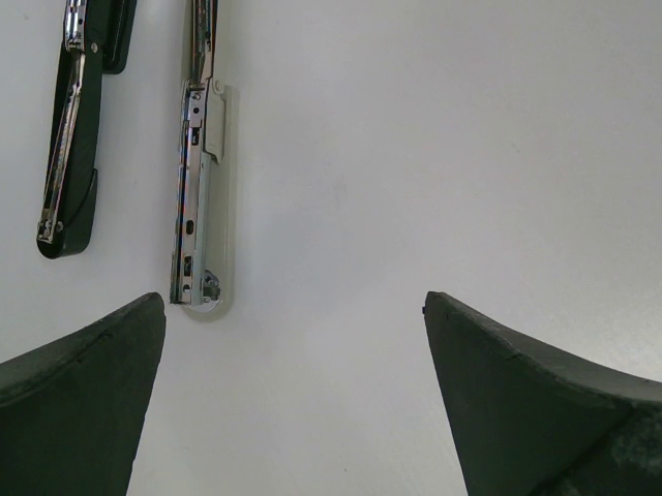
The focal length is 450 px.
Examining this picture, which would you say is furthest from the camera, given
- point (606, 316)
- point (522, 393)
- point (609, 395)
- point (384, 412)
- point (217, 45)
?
point (217, 45)

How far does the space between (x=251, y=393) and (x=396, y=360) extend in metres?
0.096

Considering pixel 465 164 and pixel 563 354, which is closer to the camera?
pixel 563 354

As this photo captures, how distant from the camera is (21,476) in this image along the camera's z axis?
68mm

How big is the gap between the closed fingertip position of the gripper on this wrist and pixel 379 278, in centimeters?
12.7

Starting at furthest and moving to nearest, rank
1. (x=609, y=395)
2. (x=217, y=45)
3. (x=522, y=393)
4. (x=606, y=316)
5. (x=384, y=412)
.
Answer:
(x=217, y=45) → (x=384, y=412) → (x=606, y=316) → (x=522, y=393) → (x=609, y=395)

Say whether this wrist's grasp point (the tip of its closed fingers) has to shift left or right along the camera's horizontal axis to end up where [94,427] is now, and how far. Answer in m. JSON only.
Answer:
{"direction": "left", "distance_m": 0.039}

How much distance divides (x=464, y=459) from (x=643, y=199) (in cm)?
19.3

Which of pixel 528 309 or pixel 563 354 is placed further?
pixel 528 309

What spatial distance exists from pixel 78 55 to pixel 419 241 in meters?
0.249

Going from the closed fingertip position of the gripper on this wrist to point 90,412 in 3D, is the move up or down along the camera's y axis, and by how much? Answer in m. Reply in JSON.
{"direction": "down", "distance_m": 0.017}

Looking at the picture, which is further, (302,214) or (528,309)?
(302,214)

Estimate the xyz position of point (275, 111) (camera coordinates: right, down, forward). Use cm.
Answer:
(-3.6, -8.7, 28.3)

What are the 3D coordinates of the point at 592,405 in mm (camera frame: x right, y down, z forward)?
(39, 24, 69)

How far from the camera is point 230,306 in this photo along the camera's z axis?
0.289m

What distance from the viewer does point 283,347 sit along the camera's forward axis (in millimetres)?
281

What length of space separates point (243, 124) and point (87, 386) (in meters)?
0.226

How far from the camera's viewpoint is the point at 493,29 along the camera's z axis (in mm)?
257

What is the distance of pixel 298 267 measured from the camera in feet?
0.917

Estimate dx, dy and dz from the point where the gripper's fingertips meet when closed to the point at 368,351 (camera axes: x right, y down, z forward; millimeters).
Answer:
(35, 44, 121)

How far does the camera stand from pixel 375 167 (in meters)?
0.270

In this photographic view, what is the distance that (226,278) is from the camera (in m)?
0.289

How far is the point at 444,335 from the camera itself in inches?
5.26

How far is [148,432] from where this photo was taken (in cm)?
30.2

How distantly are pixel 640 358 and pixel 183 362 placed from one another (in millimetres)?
267

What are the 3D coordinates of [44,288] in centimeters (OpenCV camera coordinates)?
(-21.7, 3.1, 32.1)

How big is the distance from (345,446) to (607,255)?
0.599ft
